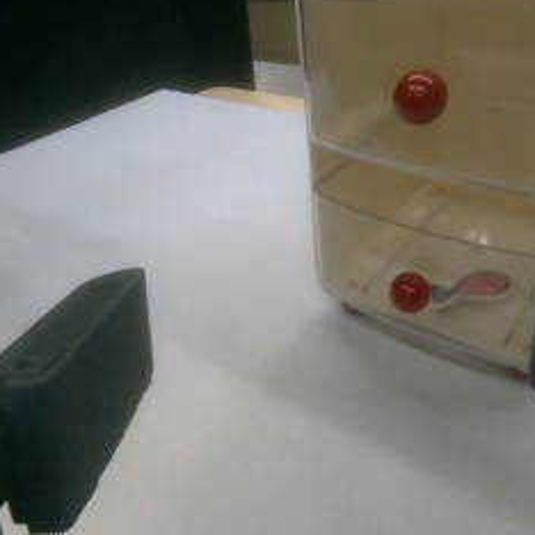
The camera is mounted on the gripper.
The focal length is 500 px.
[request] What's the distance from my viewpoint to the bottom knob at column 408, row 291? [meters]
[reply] 0.201m
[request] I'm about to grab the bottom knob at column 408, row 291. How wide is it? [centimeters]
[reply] 1.6cm
